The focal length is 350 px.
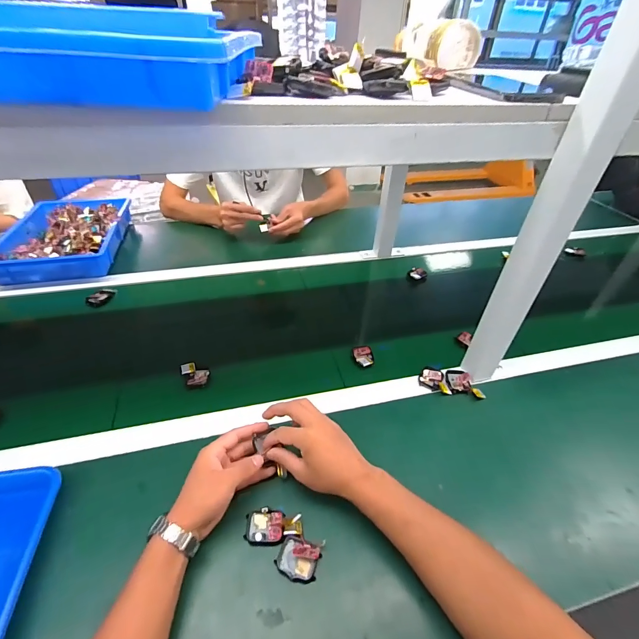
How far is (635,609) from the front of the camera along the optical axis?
1126 millimetres

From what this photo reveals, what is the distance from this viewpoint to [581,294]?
1.591m

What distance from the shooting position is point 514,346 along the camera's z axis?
5.767ft

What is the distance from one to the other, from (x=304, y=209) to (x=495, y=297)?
1.989 feet

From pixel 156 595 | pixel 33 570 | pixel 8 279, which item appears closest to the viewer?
pixel 156 595

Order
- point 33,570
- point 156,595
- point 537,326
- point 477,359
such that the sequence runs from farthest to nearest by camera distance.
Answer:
point 537,326, point 477,359, point 33,570, point 156,595

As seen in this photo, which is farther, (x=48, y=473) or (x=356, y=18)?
(x=356, y=18)

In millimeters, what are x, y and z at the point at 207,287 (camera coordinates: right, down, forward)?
(-265, -76, 824)

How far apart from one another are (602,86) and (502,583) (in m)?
0.486

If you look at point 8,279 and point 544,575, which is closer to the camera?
point 544,575

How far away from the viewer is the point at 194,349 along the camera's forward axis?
0.813 metres

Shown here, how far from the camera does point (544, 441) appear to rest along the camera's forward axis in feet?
1.763

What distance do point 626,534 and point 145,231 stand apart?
120.7cm

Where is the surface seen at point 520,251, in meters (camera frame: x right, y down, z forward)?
(0.269, -0.091, 0.465)

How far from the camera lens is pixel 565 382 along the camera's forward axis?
1.951ft

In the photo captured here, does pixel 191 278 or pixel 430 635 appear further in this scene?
pixel 191 278

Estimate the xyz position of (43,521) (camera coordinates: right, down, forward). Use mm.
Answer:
(-312, 228, 392)

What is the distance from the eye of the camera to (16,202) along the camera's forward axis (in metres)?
0.965

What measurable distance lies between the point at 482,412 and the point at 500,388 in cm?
5.9

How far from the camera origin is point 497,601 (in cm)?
31.6

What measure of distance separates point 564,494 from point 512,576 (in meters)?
0.206

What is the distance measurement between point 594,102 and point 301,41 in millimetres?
382

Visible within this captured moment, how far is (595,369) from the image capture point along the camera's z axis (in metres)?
0.615
